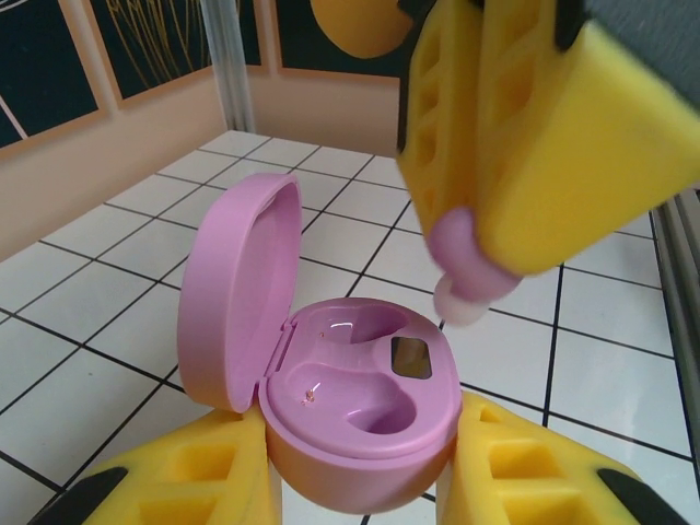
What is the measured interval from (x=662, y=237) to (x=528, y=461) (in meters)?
0.576

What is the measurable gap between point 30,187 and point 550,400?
0.619 metres

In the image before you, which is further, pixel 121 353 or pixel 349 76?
pixel 349 76

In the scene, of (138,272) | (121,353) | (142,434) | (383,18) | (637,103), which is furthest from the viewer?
(383,18)

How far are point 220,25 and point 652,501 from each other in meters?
0.852

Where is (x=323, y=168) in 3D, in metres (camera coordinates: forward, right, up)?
(0.681, -0.039, 0.151)

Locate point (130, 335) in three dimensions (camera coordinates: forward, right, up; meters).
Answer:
(0.411, -0.208, -0.067)

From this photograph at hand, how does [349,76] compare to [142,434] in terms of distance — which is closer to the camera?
[142,434]

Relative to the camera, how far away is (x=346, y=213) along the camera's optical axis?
576mm

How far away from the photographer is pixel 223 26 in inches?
29.11

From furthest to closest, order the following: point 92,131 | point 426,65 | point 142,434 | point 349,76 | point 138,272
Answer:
1. point 349,76
2. point 92,131
3. point 138,272
4. point 142,434
5. point 426,65

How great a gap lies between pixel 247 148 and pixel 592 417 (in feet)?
2.101

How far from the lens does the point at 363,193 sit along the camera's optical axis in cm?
61.9

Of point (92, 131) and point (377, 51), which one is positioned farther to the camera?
point (377, 51)

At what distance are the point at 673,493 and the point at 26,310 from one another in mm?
580

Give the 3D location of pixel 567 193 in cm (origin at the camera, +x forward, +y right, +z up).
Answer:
(7.2, 3.7, 1.2)

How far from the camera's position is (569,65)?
0.206 feet

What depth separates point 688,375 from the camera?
1.186 feet

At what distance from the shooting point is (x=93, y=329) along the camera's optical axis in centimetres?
41.7

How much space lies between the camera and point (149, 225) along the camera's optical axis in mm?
559

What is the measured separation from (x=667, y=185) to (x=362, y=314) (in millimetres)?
70

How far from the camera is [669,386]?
0.355 m

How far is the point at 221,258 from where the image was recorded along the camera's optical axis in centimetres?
6.3
